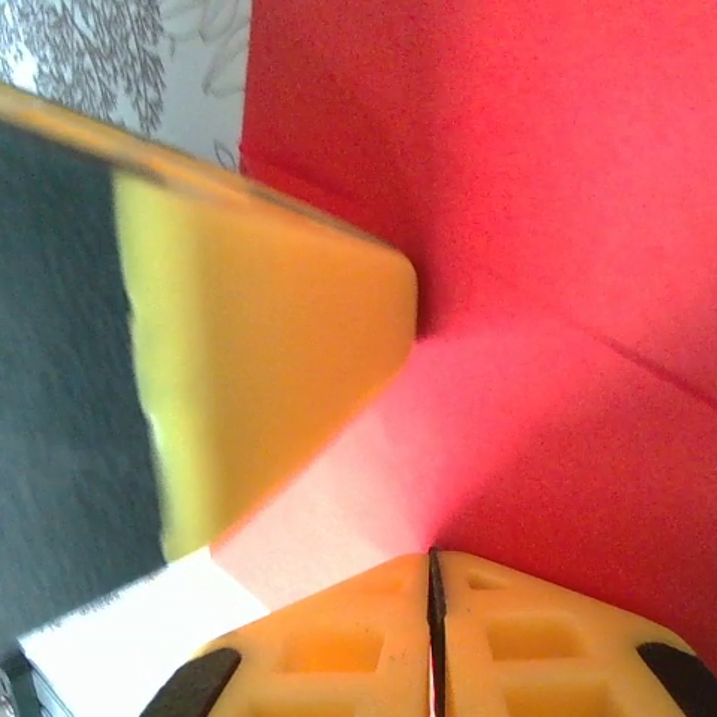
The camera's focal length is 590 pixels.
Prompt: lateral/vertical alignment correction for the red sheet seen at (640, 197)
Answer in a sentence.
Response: It needs 0.8 in to the right and 2.4 in up.

